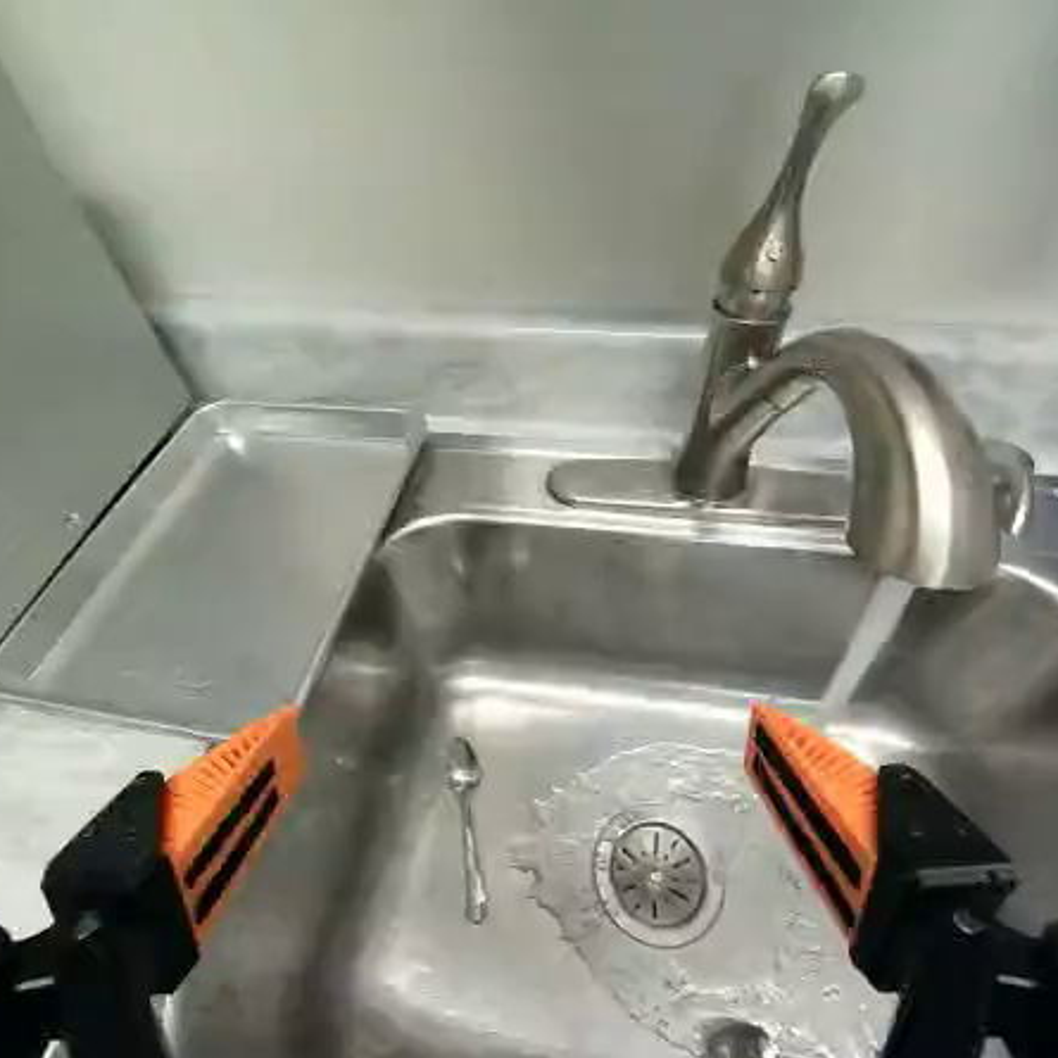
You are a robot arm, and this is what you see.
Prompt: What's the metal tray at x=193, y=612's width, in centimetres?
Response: Something like 32.3 cm.

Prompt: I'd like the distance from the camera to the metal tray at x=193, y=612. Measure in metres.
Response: About 0.433 m from the camera.

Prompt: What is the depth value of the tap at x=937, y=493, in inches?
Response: Looks like 8.1 in.

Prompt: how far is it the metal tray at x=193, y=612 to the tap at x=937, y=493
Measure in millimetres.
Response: Around 465 mm.

